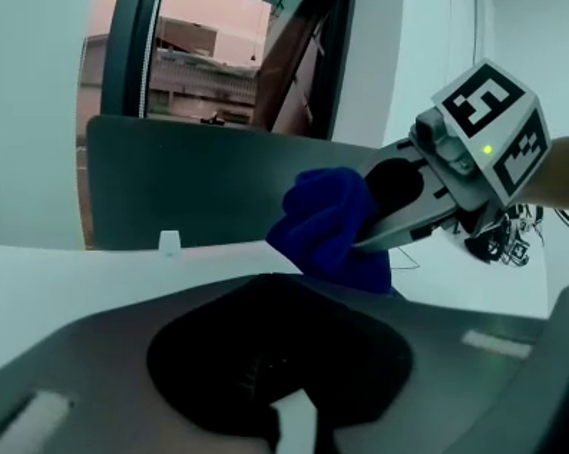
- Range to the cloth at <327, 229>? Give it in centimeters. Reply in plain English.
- The z-distance from the camera to the cloth at <327, 229> is 16.5 centimeters.
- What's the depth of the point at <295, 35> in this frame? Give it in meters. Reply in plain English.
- The point at <295, 35> appears at a camera distance of 0.766 meters.
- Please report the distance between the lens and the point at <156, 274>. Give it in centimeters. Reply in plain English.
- From the lens, the point at <156, 274> is about 35.9 centimeters away.
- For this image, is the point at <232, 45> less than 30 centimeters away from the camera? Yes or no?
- No
